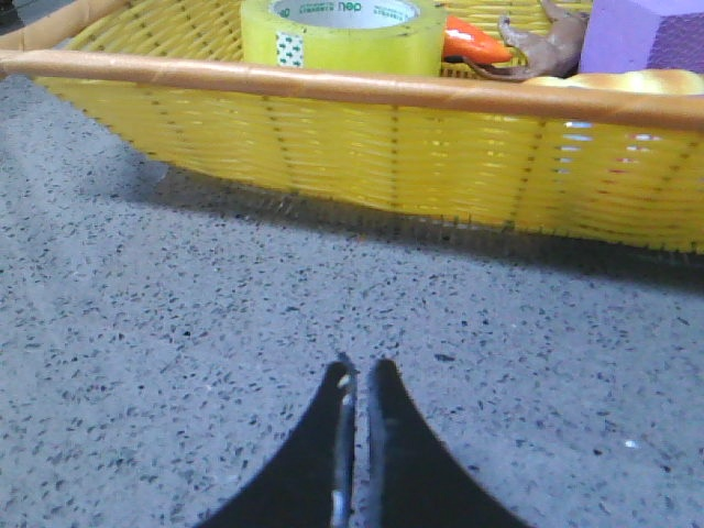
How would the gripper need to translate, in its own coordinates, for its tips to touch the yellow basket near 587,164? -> 75mm right, 36mm up, 74mm forward.
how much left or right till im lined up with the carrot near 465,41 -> 72mm right.
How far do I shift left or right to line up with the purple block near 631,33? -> 148mm right.
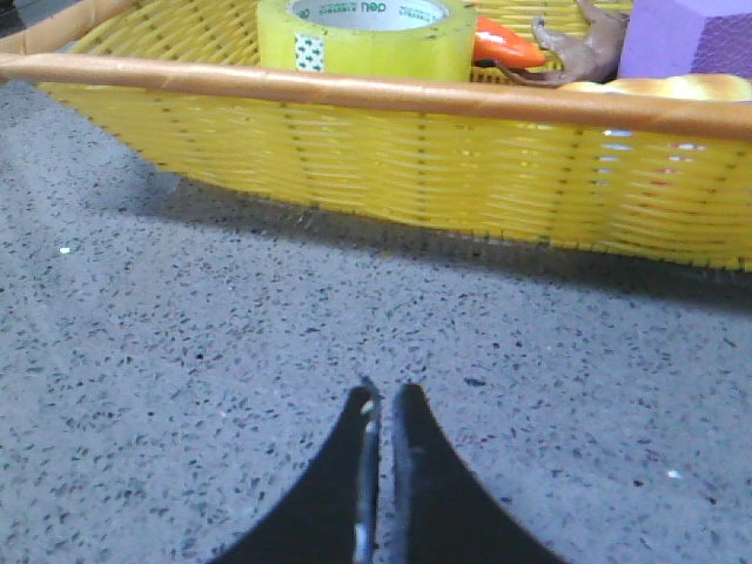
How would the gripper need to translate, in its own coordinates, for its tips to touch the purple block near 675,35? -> 148mm right, 78mm up, 208mm forward.
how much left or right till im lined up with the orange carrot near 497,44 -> 72mm right.
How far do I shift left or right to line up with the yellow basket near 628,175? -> 75mm right.
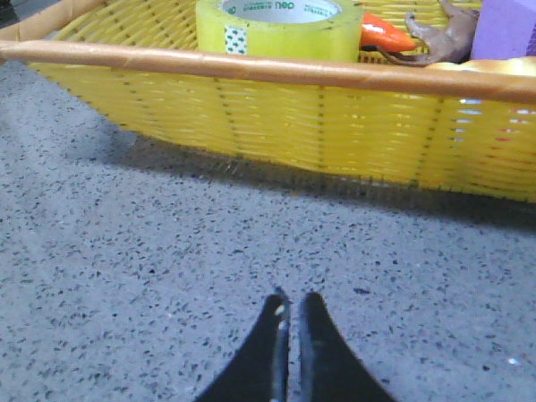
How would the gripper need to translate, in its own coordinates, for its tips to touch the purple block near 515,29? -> 148mm right, 77mm up, 206mm forward.
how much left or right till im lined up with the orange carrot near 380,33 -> 73mm right.
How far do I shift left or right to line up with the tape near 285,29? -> 1mm left.
